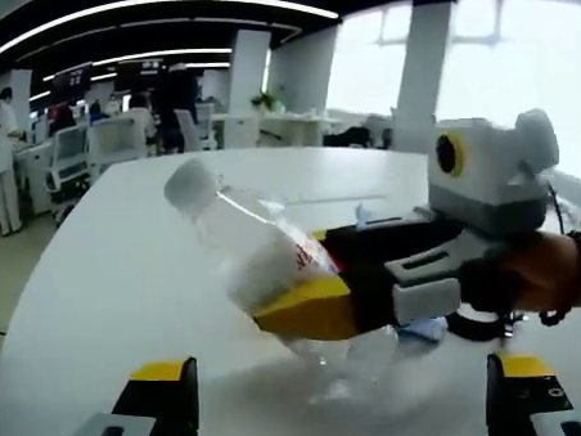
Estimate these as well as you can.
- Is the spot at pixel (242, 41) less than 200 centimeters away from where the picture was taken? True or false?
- false
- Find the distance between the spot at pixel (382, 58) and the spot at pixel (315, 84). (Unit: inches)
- approximately 67.4 inches
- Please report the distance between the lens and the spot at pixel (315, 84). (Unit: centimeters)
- approximately 464.8 centimeters
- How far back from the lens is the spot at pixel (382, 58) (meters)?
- approximately 3.143 meters
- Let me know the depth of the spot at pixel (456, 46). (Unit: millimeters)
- approximately 2095 millimeters
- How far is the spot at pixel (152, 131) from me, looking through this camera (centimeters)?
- approximately 234.3 centimeters
